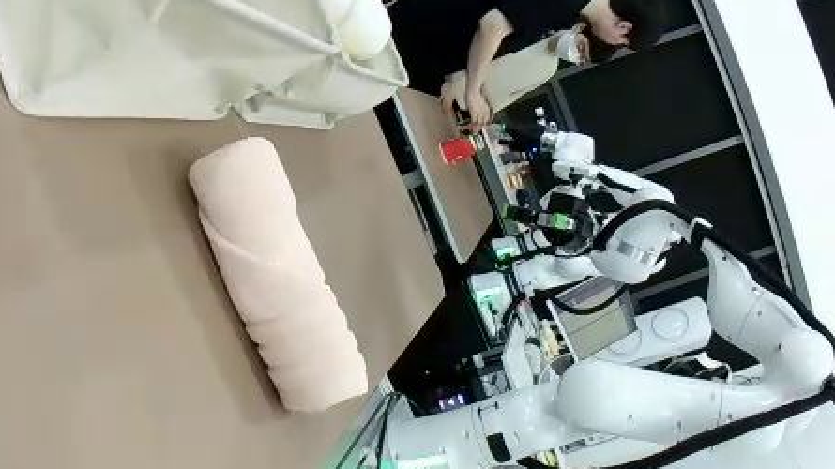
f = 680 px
1. How far does the camera sit from the cream towel roll seen at [273, 276]?
19.0 inches
2. How wide is the cream towel roll seen at [273, 276], for grasping purposes?
2.8 inches
3. Need to know how long the cream towel roll seen at [273, 276] is before moving on.
8.3 inches
